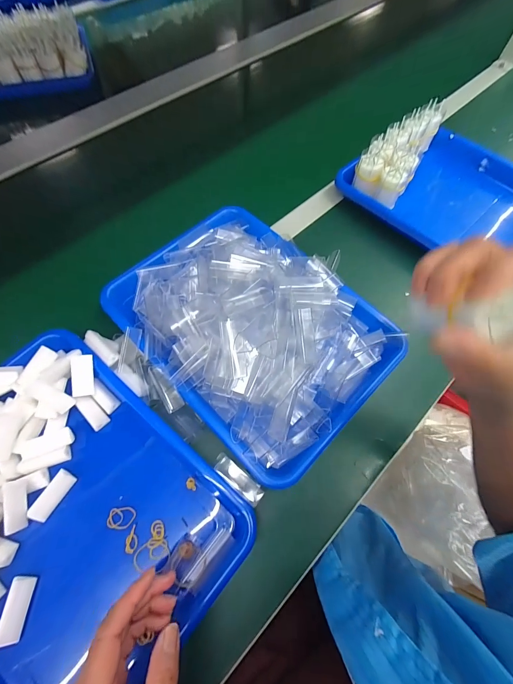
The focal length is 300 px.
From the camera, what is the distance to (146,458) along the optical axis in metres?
0.329

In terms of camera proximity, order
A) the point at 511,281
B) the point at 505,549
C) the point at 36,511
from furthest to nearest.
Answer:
the point at 36,511 → the point at 505,549 → the point at 511,281

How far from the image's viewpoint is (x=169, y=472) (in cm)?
32.2

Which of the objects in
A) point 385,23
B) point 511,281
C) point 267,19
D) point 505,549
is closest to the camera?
point 511,281

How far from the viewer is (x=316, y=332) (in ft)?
1.208

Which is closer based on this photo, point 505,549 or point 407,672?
point 407,672

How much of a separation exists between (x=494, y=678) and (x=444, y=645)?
40mm

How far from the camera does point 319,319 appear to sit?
14.48 inches

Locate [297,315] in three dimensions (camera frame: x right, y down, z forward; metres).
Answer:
(0.050, -0.032, 0.367)

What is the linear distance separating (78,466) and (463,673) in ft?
1.148

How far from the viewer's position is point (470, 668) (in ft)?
0.550

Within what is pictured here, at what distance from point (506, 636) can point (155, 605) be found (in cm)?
24.2

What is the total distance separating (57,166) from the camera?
2.250 ft

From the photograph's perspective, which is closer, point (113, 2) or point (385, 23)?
point (113, 2)

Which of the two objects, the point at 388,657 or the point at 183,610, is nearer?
the point at 388,657

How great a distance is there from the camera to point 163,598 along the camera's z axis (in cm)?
25.0

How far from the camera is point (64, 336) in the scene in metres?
0.354

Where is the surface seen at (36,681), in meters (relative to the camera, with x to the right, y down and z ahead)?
(-0.184, 0.285, 0.251)

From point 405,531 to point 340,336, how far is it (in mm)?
634

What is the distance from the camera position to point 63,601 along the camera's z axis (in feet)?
0.918

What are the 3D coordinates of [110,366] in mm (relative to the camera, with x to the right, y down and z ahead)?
(-169, 28, 346)

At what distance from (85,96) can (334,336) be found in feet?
2.457

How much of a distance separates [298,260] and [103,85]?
131.8cm
